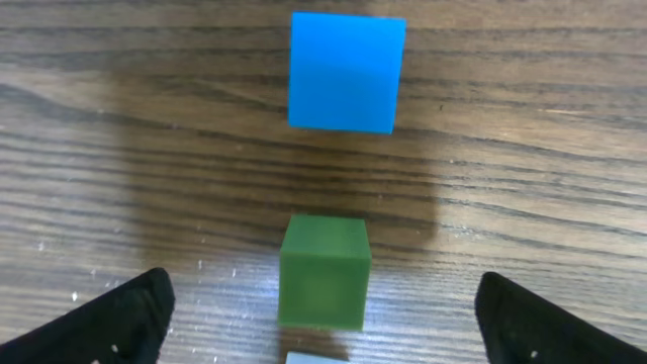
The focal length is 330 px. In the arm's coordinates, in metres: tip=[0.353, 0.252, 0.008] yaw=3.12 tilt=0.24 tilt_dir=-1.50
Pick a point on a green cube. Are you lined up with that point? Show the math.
Green cube: at (325, 249)
Where the gripper would land: (322, 287)
Gap right in the image: about 0.001 m
Gap up in the image: about 0.013 m
Image right, in the arm's axes = (cos(yaw), sin(yaw)) = (cos(3.12), sin(3.12)) = (-1.000, 0.022)
Image up, in the arm's axes = (-sin(yaw), cos(yaw)) = (-0.022, -1.000)
Move = gap right * image right + gap up * image up = 0.001 * (-1.000, 0.022) + 0.013 * (-0.022, -1.000) = (-0.001, -0.013) m
New position = tip + move = (0.353, 0.252) + (-0.001, -0.013) = (0.352, 0.239) m
Length of the move = sqrt((-0.001)^2 + (-0.013)^2) = 0.013 m
Lined up (within 0.02 m)? 0.013 < 0.02, so yes
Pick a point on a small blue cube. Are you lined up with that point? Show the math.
Small blue cube: at (347, 47)
Where the gripper would land: (322, 287)
Gap right in the image: about 0.004 m
Gap up in the image: about 0.066 m
Image right, in the arm's axes = (cos(yaw), sin(yaw)) = (cos(3.12), sin(3.12)) = (-1.000, 0.022)
Image up, in the arm's axes = (-sin(yaw), cos(yaw)) = (-0.022, -1.000)
Move = gap right * image right + gap up * image up = 0.004 * (-1.000, 0.022) + 0.066 * (-0.022, -1.000) = (-0.005, -0.066) m
New position = tip + move = (0.353, 0.252) + (-0.005, -0.066) = (0.348, 0.186) m
Length of the move = sqrt((-0.005)^2 + (-0.066)^2) = 0.066 m
Lined up (within 0.02 m)? 0.066 >= 0.02, so no
